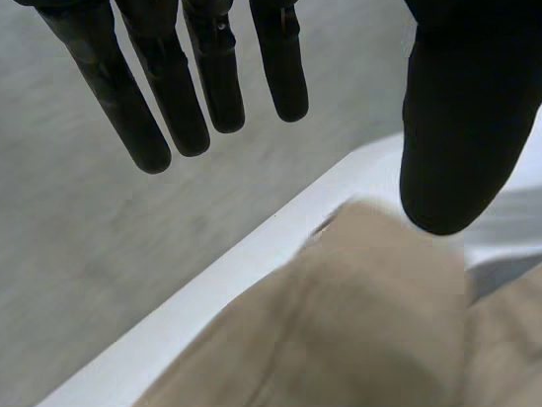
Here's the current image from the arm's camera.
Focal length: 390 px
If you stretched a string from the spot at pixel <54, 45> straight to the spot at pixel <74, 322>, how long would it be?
About 41.6 centimetres
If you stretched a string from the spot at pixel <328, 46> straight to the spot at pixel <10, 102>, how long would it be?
About 66.9 centimetres
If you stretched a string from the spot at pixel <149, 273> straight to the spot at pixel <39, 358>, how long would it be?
About 18.4 centimetres
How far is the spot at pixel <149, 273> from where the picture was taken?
About 62.7 centimetres
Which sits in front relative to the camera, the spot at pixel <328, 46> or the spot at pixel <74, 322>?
The spot at pixel <74, 322>
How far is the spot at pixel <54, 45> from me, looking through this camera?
About 58.9 centimetres
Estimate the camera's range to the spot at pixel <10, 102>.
About 54.8 centimetres
